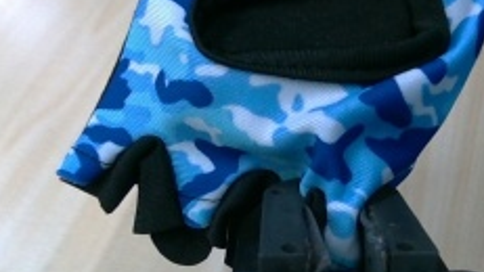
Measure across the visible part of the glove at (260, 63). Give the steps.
Physical size ≈ 6.5 cm
Edges: (137, 7), (426, 140)
Size in the image = √((426 − 137)² + (140 − 7)²) = 318 px
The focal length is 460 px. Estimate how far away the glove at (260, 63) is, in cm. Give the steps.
Distance from the camera = focal length × physical size / size in the image = 460 × 6.5 / 318 = 9.4 cm
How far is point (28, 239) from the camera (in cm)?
20.7
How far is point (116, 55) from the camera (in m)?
0.26
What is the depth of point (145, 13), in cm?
9.3
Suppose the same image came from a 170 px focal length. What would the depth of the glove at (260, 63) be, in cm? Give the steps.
Distance from the camera = focal length × physical size / size in the image = 170 × 6.5 / 318 = 3.5 cm
